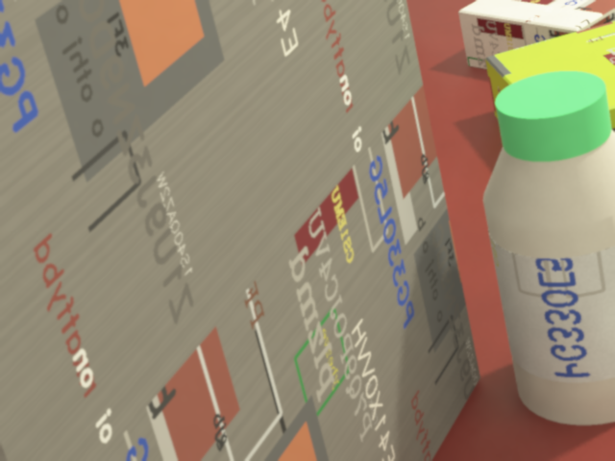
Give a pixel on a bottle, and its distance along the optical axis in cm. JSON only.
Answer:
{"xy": [557, 243], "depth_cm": 40.5}

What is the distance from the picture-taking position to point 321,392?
0.37 meters

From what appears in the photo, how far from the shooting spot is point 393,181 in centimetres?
40.4

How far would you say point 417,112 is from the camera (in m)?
0.42

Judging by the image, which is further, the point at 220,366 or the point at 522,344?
the point at 522,344

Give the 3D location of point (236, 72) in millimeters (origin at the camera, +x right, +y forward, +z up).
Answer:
(-16, 331, 35)

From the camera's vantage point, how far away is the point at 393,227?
0.41 m

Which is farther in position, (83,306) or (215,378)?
(215,378)

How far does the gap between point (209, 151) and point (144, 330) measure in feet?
0.14

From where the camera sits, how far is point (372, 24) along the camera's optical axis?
389 mm

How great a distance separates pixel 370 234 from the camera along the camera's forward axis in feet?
1.29

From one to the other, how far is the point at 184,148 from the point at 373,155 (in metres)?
0.09

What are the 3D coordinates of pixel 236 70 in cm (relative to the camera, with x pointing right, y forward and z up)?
(-1.6, 33.1, 3.5)

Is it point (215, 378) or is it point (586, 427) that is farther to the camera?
point (586, 427)

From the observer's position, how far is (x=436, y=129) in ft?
2.08

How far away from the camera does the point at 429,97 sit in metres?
0.66

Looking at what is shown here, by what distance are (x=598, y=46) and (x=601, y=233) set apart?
0.21 metres

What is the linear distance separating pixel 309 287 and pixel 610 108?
0.23 m
